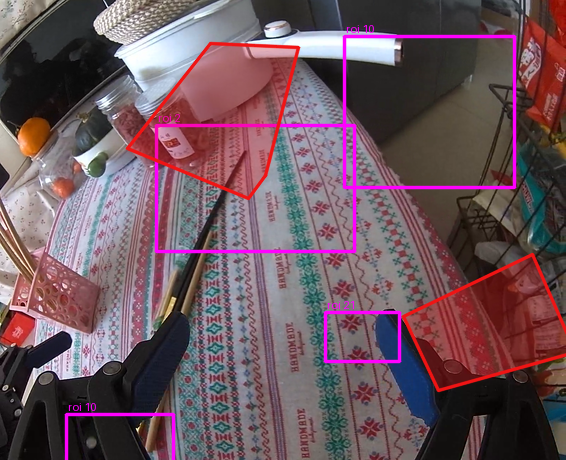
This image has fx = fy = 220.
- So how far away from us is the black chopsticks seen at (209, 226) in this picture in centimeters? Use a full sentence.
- The distance from the camera to the black chopsticks seen at (209, 226) is 27.5 centimetres.
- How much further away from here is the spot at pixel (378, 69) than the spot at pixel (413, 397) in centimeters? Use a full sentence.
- The range offset of the spot at pixel (378, 69) beyond the spot at pixel (413, 397) is 38.7 centimetres.
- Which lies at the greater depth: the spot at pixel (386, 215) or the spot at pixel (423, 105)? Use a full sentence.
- Between the spot at pixel (386, 215) and the spot at pixel (423, 105), the more distant from the lens is the spot at pixel (423, 105).
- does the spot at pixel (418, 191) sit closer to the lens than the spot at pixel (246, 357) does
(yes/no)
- No.
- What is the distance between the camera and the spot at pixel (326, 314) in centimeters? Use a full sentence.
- The spot at pixel (326, 314) is at a depth of 20.2 centimetres.
